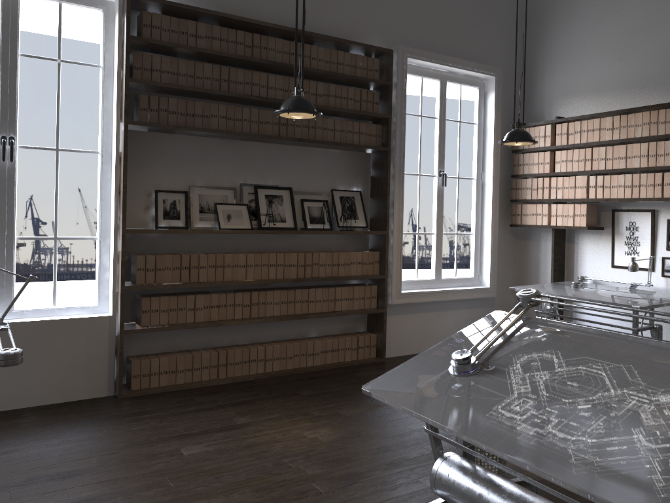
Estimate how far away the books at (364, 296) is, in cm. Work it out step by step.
Edge pixels: (367, 284), (366, 308)
Actual size: about 23.9 cm
Size in pixels = sqrt((367 - 366)^2 + (308 - 284)^2) = 24 px
Focal length: about 580 px
Distance from the camera = focal length * actual size / size in pixels = 580 * 23.9 / 24 = 577.6 cm
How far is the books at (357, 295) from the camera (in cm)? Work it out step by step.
Edge pixels: (357, 285), (356, 309)
Actual size: about 23.9 cm
Size in pixels = sqrt((357 - 356)^2 + (309 - 285)^2) = 24 px
Distance from the camera = focal length * actual size / size in pixels = 580 * 23.9 / 24 = 577.6 cm
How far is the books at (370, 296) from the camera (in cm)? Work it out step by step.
Edge pixels: (370, 284), (369, 308)
Actual size: about 23.7 cm
Size in pixels = sqrt((370 - 369)^2 + (308 - 284)^2) = 24 px
Distance from the camera = focal length * actual size / size in pixels = 580 * 23.7 / 24 = 572.8 cm
